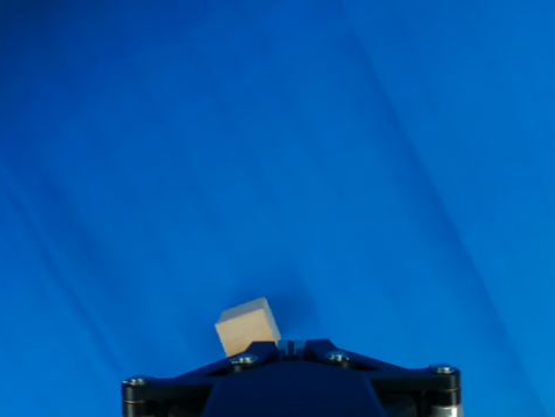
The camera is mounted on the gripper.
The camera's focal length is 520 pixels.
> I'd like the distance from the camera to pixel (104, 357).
about 361 millimetres
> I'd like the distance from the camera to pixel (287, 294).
about 351 millimetres
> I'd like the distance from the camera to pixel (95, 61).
about 346 millimetres
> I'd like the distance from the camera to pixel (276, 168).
about 345 millimetres
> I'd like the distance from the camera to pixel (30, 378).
about 365 millimetres
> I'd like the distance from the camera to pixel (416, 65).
about 334 millimetres
